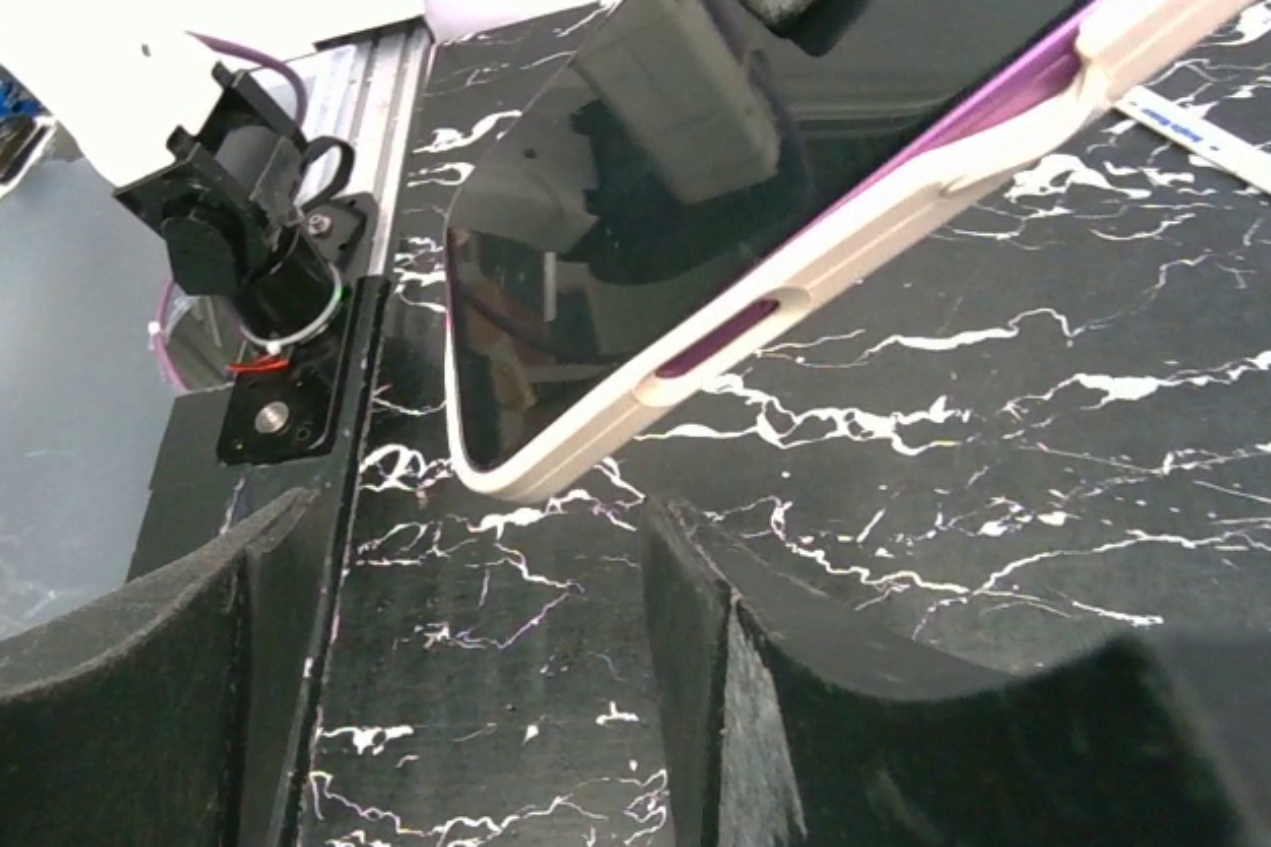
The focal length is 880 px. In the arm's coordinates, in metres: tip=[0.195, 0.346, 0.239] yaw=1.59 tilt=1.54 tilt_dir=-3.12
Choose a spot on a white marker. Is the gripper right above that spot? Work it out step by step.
White marker: pixel (1247, 161)
Spot straight below the gripper: (477, 507)
Error right in the picture ≈ 0.290 m
Error up in the picture ≈ 0.242 m
Picture right, in the arm's axes = (cos(yaw), sin(yaw)) = (cos(1.59), sin(1.59)) = (-0.019, 1.000)
Picture up, in the arm's axes = (-sin(yaw), cos(yaw)) = (-1.000, -0.019)
Move = error right * picture right + error up * picture up = 0.290 * (-0.019, 1.000) + 0.242 * (-1.000, -0.019) = (-0.248, 0.285) m
Goal = tip + move = (0.195, 0.346) + (-0.248, 0.285) = (-0.053, 0.631) m
Distance to move = sqrt((-0.248)^2 + 0.285^2) = 0.378 m
Lined up (within 0.02 m)? 0.378 >= 0.02, so no
